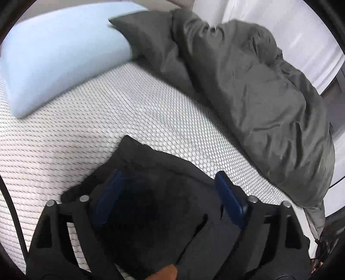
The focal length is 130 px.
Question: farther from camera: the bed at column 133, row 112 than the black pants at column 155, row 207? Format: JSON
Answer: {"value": true}

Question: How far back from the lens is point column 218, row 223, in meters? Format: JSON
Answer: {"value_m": 0.184}

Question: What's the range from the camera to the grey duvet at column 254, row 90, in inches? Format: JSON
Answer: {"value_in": 11.3}

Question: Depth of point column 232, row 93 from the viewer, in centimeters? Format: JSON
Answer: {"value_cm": 27.9}

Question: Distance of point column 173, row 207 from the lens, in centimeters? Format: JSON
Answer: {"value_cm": 17.3}

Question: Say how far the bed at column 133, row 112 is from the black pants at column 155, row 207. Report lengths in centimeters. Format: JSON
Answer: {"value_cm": 18.9}

